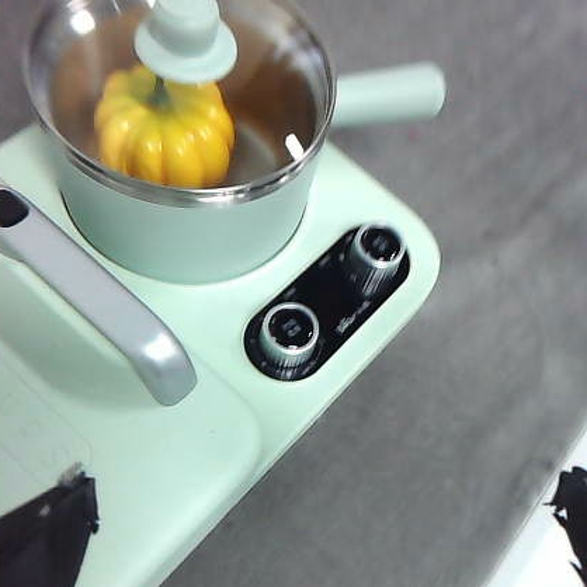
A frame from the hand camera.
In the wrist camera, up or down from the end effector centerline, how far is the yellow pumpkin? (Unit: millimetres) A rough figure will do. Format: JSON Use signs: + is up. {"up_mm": 53}
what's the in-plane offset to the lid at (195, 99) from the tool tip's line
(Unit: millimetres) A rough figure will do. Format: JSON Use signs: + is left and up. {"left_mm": 78, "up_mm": 71}
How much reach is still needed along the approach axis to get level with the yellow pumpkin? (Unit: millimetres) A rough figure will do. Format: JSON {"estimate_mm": 272}
